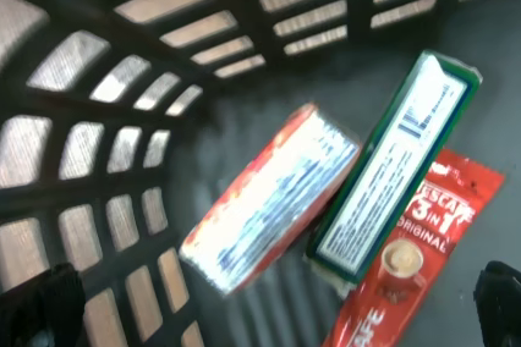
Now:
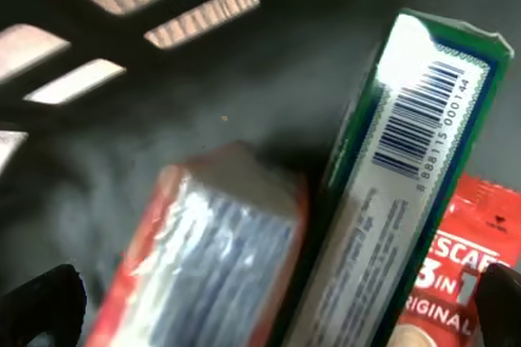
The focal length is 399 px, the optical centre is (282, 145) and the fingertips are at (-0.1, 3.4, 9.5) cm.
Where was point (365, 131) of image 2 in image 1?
[395, 111]
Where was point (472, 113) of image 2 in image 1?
[454, 109]
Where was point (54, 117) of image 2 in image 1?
[218, 85]
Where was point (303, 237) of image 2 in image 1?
[356, 159]
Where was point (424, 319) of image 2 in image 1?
[417, 239]
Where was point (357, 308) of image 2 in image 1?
[378, 206]
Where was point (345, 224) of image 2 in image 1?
[377, 160]
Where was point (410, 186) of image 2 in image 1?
[415, 144]
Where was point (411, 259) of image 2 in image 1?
[411, 184]
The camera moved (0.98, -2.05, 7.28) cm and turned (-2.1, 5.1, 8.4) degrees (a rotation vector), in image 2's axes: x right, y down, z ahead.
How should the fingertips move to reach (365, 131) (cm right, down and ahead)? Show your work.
Same point in image 1: (395, 111)
Lens distortion: small
Corrected for the turn = (395, 111) rotated by (2.1, -5.1, -8.4) degrees = (351, 84)
Parallax in y = 84 − 131 = -47 px
Pixels from centre = 84 − 145 = -61 px
Depth = (focal length × move down − pixels from centre × move ahead) ÷ parallax = (399 × (-2.05) − (-61) × 7.28) ÷ (-47) = (-817.95 − (-444.08)) ÷ (-47) = -373.87 ÷ (-47) = 8.0 cm
Right of the camera = (x − centre x) × depth ÷ focal length = (365 − 282) × 8.0 ÷ 399 = 1.7 cm
Down from the camera = (y − centre y) × depth ÷ focal length = (131 − 145) × 8.0 ÷ 399 = -0.3 cm
Offset = (right, down, depth) − fingertips = (1.7, -0.3, 8.0) − (-0.1, 3.4, 9.5) = (1.8, -3.7, -1.5) cm
Would closing now pinch that exact spot? no
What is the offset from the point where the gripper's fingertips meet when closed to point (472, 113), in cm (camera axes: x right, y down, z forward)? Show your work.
Same point in image 1: (454, 109)
Lens distortion: small
Corrected for the turn = (454, 109) rotated by (2.1, -5.1, -8.4) degrees = (406, 74)
Parallax in x = 406 − 472 = -66 px
Pixels from centre = 406 − 282 = 124 px
Depth = (focal length × move right − pixels from centre × move ahead) ÷ parallax = (399 × 0.98 − 124 × 7.28) ÷ (-66) = (391.02 − 902.72) ÷ (-66) = -511.7 ÷ (-66) = 7.8 cm
Right of the camera = (x − centre x) × depth ÷ focal length = (472 − 282) × 7.8 ÷ 399 = 3.7 cm
Down from the camera = (y − centre y) × depth ÷ focal length = (113 − 145) × 7.8 ÷ 399 = -0.6 cm
Offset = (right, down, depth) − fingertips = (3.7, -0.6, 7.8) − (-0.1, 3.4, 9.5) = (3.8, -4.0, -1.7) cm
Would closing now pinch that exact spot? no
